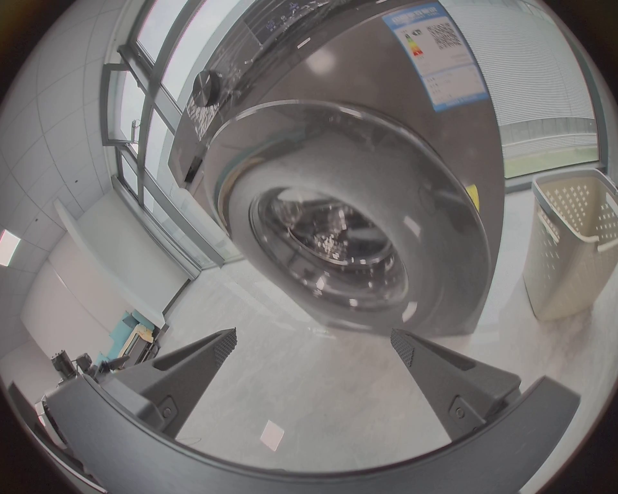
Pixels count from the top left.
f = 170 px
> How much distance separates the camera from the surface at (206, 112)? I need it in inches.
Approximately 7.5 in
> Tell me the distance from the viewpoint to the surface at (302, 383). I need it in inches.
Approximately 21.7 in
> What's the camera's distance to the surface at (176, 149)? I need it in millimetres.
Approximately 276 mm
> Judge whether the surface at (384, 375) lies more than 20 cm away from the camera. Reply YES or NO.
YES
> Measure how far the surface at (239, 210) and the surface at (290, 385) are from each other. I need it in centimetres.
Approximately 69.6 cm
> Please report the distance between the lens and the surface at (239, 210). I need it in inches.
Approximately 13.6 in
